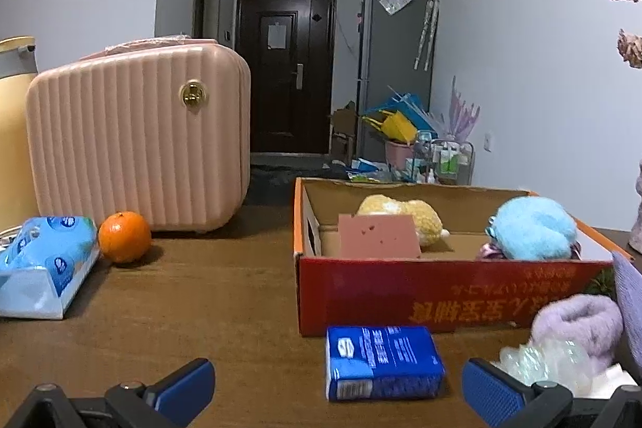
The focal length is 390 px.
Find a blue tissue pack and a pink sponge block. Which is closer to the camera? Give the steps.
Blue tissue pack: at (384, 361), depth ~ 24.2 cm
Pink sponge block: at (378, 236), depth ~ 34.1 cm
Depths: 24.2 < 34.1
Closer: blue tissue pack
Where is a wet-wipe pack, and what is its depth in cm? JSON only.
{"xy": [37, 264], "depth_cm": 26.8}
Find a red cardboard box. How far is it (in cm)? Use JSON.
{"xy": [424, 293], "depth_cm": 29.1}
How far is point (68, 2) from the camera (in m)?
1.807
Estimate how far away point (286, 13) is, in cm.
385.9
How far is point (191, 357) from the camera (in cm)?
27.1
